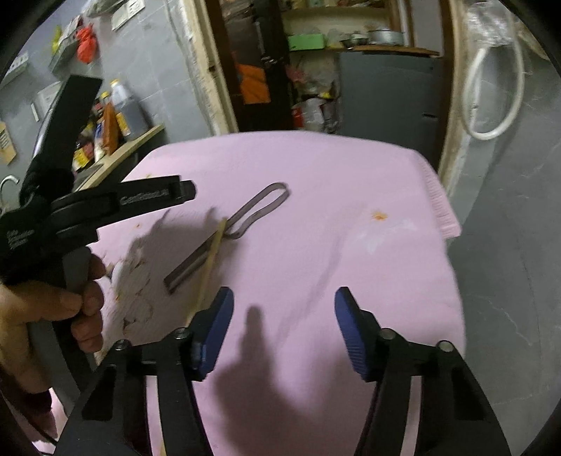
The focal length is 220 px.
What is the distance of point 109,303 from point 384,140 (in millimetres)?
1033

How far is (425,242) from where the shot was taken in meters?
0.151

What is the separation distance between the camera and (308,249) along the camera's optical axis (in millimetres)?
167

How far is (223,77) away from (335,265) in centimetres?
65.9

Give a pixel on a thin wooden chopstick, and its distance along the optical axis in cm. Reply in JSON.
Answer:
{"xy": [210, 267], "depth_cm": 16.7}

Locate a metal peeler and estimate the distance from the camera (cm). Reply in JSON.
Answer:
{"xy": [231, 232], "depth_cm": 19.1}

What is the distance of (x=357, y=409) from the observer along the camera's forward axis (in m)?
0.086

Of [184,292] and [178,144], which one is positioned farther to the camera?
[178,144]

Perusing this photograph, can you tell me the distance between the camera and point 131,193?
0.279 feet

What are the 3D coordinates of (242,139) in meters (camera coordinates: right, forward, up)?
(-0.062, 0.306, 0.150)

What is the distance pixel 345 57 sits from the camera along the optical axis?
0.577 metres

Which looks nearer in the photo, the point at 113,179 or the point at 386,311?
the point at 386,311

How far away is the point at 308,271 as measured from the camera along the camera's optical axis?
6.08 inches

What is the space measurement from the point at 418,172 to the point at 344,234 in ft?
0.451

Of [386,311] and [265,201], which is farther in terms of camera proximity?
[265,201]

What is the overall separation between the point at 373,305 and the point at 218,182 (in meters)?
0.209

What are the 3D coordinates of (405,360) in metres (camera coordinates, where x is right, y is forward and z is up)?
(0.043, 0.057, -0.043)

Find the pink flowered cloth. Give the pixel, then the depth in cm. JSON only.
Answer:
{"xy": [351, 228], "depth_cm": 17.4}

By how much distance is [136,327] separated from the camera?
0.140 metres

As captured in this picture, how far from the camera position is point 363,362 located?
0.066 metres
